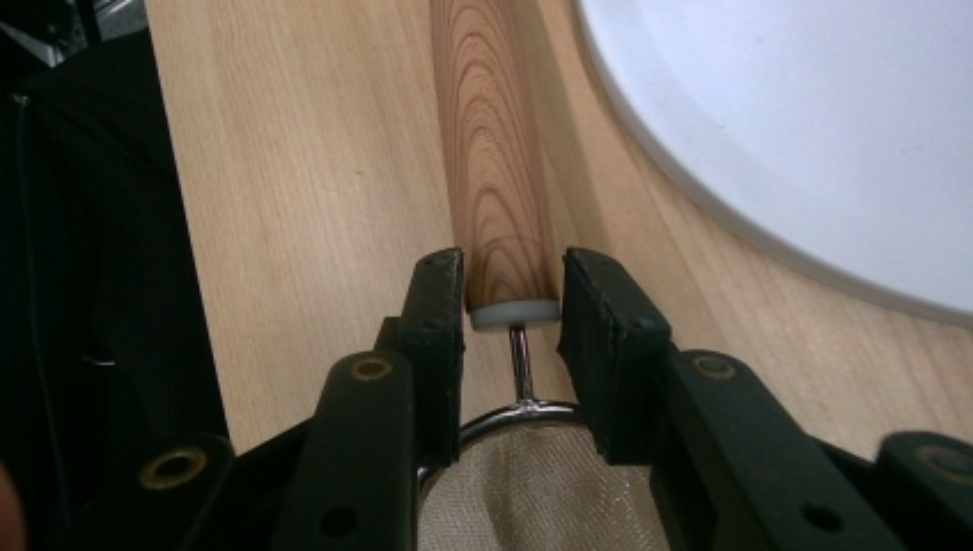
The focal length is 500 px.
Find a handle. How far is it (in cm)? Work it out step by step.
Pixel: (494, 171)
Edges: (447, 167), (538, 154)
Size in pixels = √((538 − 447)² + (167 − 154)²) = 92 px
Real size ≈ 2.3 cm
Distance from the camera = focal length × real size ÷ size in pixels = 500 × 2.3 ÷ 92 = 12.5 cm
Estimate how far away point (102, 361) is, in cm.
23.3
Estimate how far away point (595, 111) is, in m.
0.13
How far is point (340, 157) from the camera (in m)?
0.15
